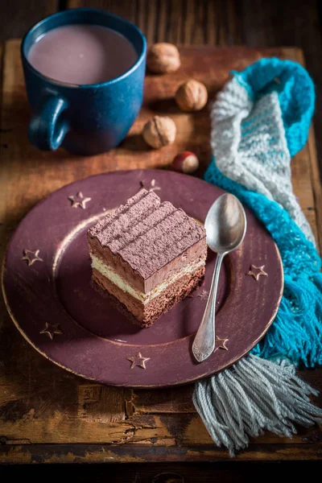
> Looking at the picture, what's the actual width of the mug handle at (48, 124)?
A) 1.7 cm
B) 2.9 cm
B)
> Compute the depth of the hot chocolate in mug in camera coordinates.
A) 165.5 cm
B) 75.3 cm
B)
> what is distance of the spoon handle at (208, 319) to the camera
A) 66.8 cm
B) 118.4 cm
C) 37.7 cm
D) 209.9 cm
A)
